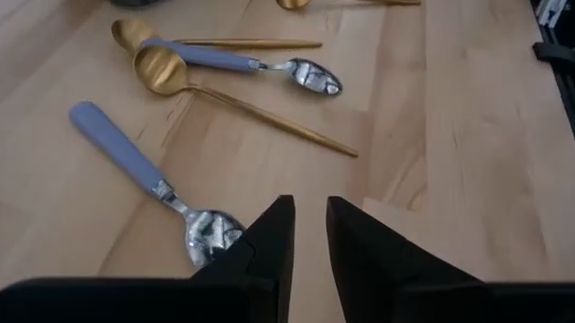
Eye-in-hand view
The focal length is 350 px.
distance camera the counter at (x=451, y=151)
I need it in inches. 10.9
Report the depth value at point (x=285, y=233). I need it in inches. 3.1
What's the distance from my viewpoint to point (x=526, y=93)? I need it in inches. 13.5
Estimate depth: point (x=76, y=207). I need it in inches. 7.5
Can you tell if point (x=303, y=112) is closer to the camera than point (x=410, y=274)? Nope.
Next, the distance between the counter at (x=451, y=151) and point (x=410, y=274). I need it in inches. 9.6
